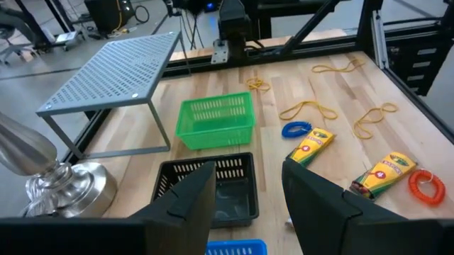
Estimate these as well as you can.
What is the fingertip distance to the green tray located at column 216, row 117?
418 mm
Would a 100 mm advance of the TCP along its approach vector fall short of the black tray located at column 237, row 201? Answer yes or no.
Yes
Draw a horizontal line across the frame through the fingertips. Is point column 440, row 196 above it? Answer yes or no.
No
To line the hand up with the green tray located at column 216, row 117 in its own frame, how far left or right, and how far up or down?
Left 40 mm, down 98 mm
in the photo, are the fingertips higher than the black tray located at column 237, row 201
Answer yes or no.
Yes
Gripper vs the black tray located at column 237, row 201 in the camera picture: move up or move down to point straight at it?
Down
